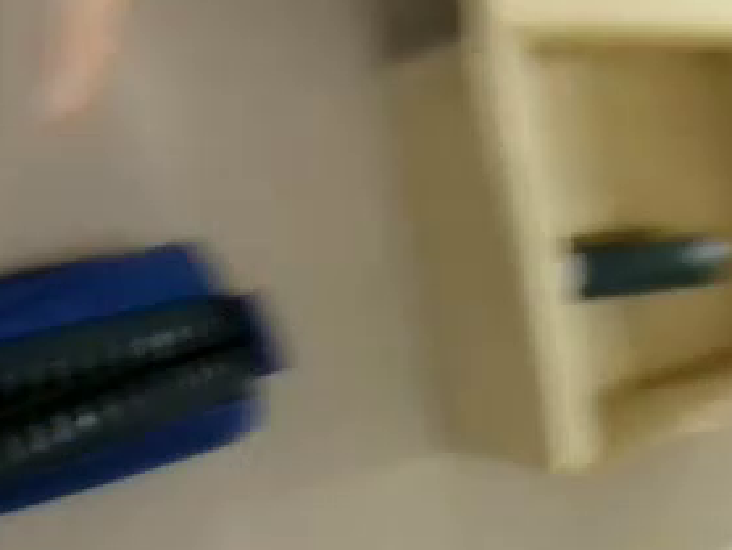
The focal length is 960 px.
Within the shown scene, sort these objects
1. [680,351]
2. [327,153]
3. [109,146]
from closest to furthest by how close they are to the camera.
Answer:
1. [109,146]
2. [327,153]
3. [680,351]

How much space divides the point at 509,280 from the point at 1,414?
0.21 m

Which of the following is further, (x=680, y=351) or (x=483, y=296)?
(x=680, y=351)

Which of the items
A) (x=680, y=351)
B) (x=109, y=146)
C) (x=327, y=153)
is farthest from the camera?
(x=680, y=351)

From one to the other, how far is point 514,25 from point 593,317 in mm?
191

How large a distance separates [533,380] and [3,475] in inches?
8.61

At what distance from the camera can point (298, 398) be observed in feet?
1.35

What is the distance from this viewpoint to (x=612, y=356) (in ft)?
1.68

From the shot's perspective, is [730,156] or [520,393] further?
[730,156]

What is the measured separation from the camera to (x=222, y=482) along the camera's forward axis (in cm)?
39.0

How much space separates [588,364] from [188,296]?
27.5 centimetres

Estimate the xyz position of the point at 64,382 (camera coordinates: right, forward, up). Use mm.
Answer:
(-86, 263, -30)

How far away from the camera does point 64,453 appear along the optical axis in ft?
0.87

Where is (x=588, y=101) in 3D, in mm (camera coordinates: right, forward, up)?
(122, 508, 96)

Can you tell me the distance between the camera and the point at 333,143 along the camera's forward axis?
1.387ft

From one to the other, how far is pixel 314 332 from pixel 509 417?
0.303ft

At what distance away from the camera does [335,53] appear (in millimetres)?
425

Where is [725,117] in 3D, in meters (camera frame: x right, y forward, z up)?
(0.220, 0.553, 0.100)

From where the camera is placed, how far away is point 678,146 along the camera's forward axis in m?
0.55

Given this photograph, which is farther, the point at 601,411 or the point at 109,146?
the point at 601,411

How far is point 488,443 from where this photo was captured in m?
0.43

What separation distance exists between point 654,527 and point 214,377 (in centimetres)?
34.2

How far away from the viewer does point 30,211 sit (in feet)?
1.15
